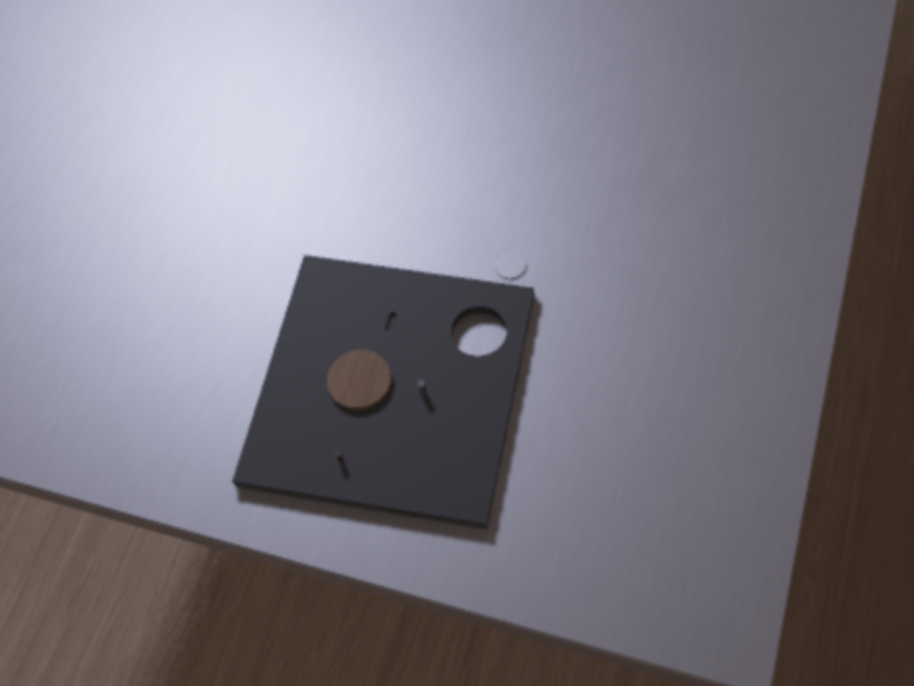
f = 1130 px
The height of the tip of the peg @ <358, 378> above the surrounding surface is 0.6 cm.
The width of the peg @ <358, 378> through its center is 4.9 cm.
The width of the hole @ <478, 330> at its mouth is 4.4 cm.
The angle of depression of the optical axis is 63°.
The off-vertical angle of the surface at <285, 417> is 90°.
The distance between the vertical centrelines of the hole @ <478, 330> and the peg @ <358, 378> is 10.1 cm.
